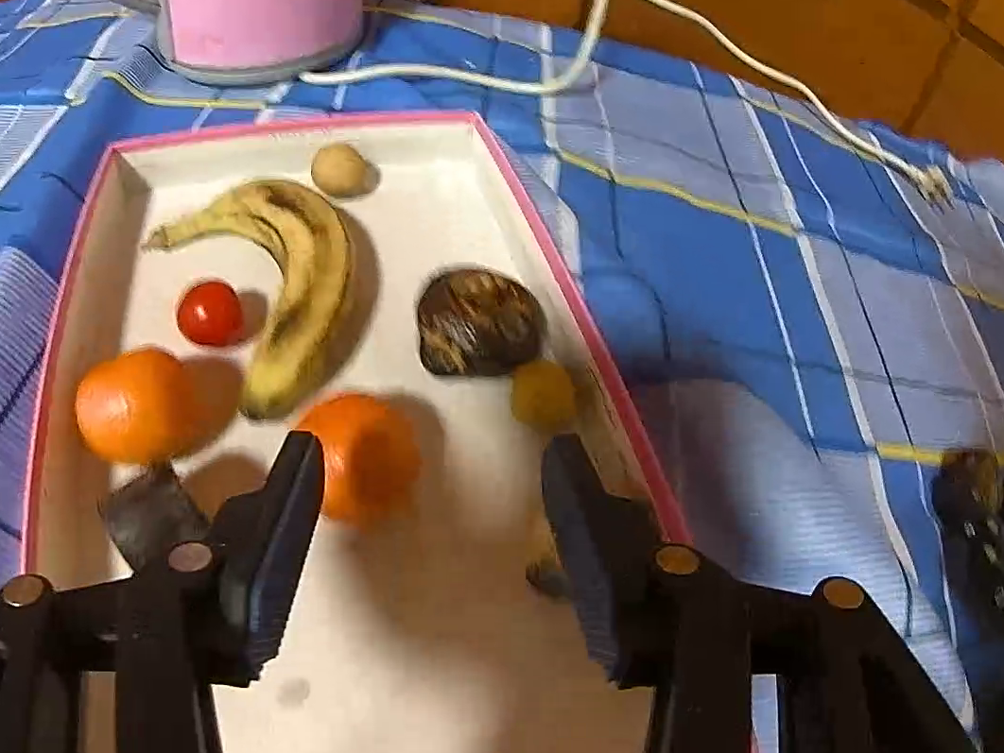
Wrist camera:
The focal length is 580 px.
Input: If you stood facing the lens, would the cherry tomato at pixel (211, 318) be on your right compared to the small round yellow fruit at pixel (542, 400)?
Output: yes
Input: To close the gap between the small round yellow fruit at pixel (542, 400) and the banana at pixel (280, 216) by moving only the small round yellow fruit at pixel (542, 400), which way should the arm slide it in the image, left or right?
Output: left
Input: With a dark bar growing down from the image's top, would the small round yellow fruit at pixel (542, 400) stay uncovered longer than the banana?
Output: yes
